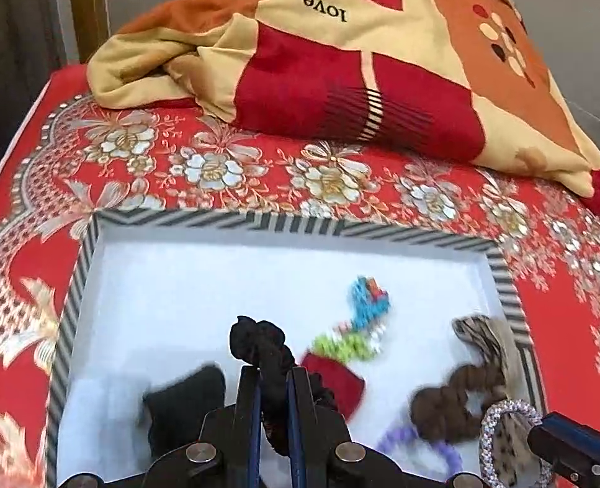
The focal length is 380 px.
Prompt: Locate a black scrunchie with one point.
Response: (268,354)

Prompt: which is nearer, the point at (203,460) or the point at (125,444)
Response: the point at (203,460)

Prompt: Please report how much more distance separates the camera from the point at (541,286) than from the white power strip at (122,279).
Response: There isn't a white power strip in this view.

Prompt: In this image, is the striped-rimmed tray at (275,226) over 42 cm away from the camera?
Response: no

